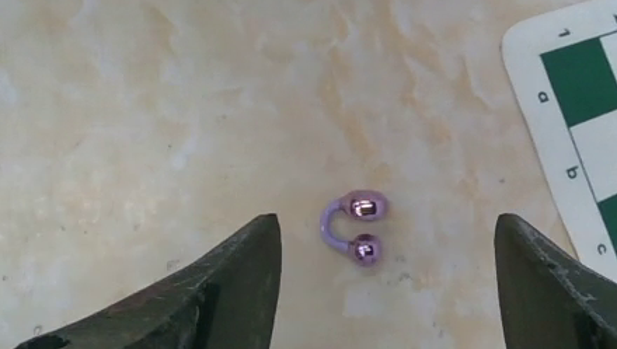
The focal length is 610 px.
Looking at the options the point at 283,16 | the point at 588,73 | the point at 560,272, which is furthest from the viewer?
the point at 588,73

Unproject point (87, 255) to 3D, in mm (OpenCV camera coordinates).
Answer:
(-74, 28, 223)

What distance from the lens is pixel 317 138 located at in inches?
9.59

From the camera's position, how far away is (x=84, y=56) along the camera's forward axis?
0.230 metres

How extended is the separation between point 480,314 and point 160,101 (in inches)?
6.02

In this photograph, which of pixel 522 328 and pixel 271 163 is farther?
pixel 271 163

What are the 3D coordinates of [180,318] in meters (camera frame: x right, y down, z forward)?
(-0.017, 0.020, 0.089)

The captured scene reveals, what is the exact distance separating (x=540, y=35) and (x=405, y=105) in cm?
7.8

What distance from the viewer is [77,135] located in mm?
227

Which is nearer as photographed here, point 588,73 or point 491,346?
point 491,346

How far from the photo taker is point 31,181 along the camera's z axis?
0.222 metres

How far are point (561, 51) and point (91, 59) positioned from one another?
20.1 cm

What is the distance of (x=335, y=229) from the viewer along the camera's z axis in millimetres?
242

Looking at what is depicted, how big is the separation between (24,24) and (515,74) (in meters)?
0.196

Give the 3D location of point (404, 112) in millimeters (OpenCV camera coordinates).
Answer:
(41, -26, 253)

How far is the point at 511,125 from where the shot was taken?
10.33 inches

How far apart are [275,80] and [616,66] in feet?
0.549

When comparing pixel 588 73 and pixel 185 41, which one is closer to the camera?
pixel 185 41

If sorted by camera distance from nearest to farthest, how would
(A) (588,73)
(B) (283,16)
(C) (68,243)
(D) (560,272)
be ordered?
(D) (560,272) < (C) (68,243) < (B) (283,16) < (A) (588,73)

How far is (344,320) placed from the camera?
238mm

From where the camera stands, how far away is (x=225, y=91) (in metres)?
0.239

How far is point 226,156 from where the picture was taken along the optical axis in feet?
0.774

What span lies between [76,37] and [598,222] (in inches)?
9.05
